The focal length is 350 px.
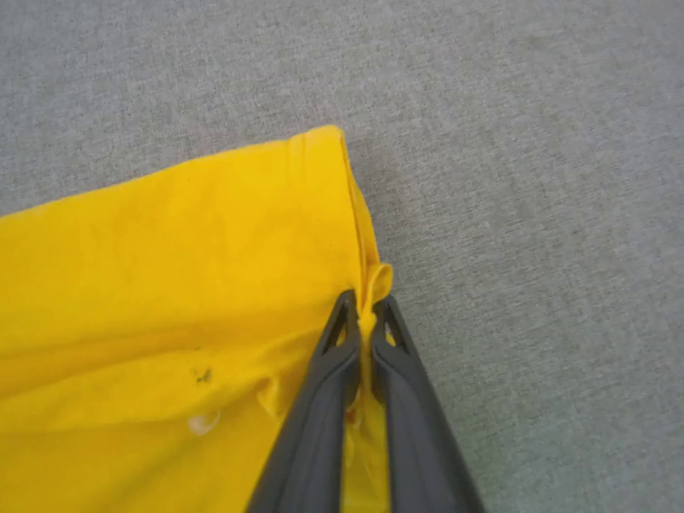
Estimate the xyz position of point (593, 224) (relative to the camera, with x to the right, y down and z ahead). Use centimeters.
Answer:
(9.6, -1.2, 12.7)

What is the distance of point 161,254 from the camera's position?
124mm

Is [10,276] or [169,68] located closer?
[10,276]

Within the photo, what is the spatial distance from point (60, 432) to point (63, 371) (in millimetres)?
19

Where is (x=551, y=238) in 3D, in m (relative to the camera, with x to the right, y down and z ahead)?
(0.079, -0.007, 0.126)

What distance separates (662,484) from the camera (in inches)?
4.32

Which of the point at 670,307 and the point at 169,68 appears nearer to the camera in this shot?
the point at 670,307

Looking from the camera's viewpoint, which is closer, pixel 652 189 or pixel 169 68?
pixel 652 189

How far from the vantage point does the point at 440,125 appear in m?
0.138

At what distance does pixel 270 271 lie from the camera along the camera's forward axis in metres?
0.118

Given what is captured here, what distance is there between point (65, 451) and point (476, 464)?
13.4 cm

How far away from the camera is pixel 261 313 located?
0.117 metres

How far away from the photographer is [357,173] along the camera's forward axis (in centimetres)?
13.4

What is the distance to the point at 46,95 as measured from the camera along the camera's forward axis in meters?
0.157

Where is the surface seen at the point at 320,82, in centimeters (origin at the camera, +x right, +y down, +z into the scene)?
(-0.9, -7.3, 14.8)

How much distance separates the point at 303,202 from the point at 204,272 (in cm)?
4.1

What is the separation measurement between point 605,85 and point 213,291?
0.181 meters

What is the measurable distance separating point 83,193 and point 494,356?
0.546ft

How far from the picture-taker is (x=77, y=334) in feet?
0.392

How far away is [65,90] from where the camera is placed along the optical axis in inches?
6.19

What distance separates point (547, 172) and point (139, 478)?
17.9 cm
